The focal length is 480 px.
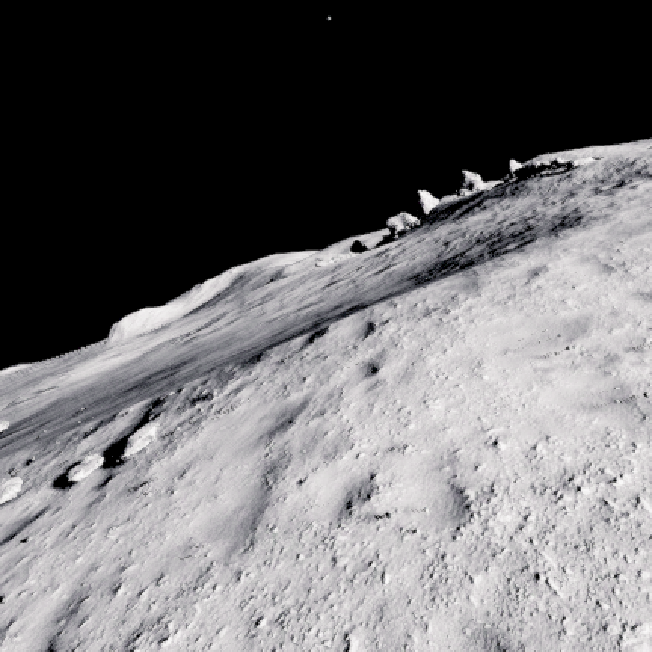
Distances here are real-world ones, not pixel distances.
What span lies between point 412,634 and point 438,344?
431 centimetres

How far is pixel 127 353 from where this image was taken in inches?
931

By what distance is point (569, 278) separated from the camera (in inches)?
316

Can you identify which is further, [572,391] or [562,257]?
[562,257]

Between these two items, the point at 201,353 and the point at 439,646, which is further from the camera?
the point at 201,353

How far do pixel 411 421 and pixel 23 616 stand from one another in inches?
183

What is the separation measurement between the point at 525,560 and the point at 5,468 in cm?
885

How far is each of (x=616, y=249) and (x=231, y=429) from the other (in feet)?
24.4

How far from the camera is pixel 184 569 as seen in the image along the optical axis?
4641 millimetres

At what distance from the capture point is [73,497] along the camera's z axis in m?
6.83

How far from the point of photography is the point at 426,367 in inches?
253

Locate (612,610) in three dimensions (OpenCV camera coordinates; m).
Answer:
(1.90, 1.89, 2.89)

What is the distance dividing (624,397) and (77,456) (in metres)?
7.96

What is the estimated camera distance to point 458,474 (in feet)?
14.6

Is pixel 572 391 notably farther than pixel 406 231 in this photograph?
No

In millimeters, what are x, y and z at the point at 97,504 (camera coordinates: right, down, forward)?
(-3049, 2417, 6384)

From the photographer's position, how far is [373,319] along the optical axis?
8355 mm

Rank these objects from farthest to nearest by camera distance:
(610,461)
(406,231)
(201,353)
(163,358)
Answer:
(406,231) → (163,358) → (201,353) → (610,461)

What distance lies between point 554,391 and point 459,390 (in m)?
1.07

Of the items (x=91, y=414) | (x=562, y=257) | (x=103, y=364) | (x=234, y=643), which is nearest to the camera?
(x=234, y=643)

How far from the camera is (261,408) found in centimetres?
702

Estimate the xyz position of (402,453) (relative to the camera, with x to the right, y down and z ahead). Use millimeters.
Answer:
(819, 1382, 5007)

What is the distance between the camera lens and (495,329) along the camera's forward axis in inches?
274
